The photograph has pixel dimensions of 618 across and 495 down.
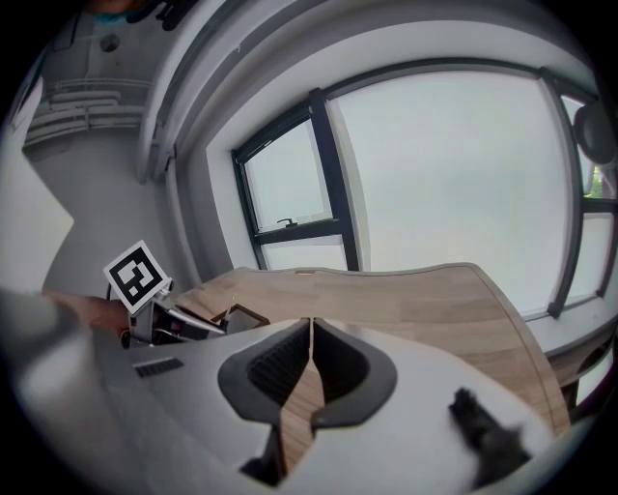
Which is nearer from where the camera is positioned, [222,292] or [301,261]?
[222,292]

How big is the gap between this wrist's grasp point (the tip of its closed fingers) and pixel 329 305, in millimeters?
314

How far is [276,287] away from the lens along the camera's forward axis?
0.588 m

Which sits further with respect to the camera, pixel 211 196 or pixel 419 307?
pixel 211 196

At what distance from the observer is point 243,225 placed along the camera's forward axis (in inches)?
50.62

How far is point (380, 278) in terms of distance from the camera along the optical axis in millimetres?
460

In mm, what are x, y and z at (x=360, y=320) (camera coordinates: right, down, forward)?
(111, 169, 306)

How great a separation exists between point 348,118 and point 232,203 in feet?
3.698

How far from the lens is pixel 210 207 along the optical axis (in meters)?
1.123

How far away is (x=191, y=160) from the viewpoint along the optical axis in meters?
1.145

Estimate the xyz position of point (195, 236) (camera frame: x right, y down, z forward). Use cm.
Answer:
(-139.4, -12.4, 147.4)

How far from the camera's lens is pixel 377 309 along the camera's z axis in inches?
12.83

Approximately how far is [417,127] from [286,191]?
97.3 centimetres

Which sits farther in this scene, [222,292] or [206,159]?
[206,159]

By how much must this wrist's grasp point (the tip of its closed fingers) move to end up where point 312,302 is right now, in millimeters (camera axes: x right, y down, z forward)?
(8, 116, 323)

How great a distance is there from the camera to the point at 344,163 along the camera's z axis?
0.760 meters

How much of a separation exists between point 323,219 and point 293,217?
29.7 centimetres

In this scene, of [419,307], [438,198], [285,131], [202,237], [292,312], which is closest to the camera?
[419,307]

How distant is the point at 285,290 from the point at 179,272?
161.0 centimetres

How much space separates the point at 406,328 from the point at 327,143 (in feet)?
3.024

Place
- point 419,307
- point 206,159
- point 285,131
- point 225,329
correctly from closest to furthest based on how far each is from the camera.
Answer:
point 225,329, point 419,307, point 285,131, point 206,159

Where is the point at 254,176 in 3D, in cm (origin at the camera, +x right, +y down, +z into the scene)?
(-52.5, -64.0, 120.5)

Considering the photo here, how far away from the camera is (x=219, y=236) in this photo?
3.783ft

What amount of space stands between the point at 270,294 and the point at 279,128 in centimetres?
112.1

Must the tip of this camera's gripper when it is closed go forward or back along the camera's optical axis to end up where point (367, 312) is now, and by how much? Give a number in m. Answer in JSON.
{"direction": "forward", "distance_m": 0.220}

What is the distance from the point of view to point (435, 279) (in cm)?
35.5

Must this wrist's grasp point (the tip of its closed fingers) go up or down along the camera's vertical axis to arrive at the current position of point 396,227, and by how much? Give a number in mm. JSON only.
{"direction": "up", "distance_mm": 166}
